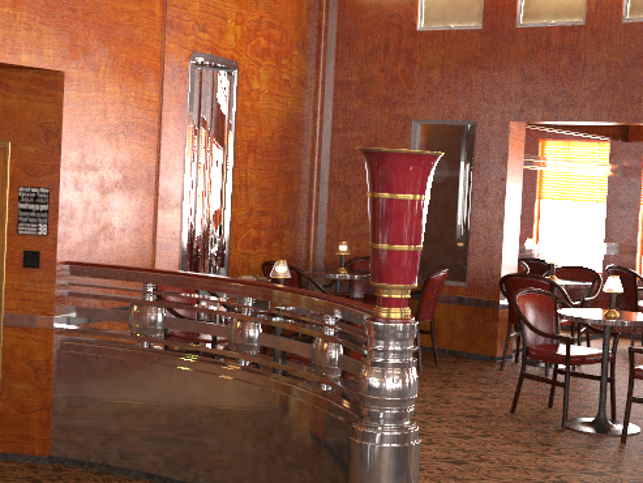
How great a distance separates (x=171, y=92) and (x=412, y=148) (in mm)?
2728

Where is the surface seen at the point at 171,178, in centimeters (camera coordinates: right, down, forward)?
(-107, -46, 841)

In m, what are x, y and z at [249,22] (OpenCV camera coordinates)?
(-0.58, -1.78, 9.45)

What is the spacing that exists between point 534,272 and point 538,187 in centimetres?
78

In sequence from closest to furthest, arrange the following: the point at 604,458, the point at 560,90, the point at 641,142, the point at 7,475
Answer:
the point at 604,458
the point at 7,475
the point at 560,90
the point at 641,142

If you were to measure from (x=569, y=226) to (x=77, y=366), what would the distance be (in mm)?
5431

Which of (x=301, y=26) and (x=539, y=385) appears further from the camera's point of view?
(x=301, y=26)

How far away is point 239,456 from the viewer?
6.59 m

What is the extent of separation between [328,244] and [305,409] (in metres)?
4.80

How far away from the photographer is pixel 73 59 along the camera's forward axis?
24.1 ft

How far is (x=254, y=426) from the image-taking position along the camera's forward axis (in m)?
6.48

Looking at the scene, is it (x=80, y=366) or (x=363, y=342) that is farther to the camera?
(x=80, y=366)

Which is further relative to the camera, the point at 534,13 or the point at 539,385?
the point at 534,13

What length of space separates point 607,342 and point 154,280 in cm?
284

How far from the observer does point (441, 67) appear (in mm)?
10096

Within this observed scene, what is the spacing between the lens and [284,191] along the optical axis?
1027 centimetres

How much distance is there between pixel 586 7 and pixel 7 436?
17.9 feet

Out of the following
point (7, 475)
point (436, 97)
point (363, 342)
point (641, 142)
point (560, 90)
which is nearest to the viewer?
point (363, 342)

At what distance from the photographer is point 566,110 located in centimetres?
933

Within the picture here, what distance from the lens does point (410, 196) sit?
5098 mm

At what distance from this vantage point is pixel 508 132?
9.70m

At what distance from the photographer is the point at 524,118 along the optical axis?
959 centimetres

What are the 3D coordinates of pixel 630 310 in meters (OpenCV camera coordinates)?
(2.92, 0.65, 10.77)
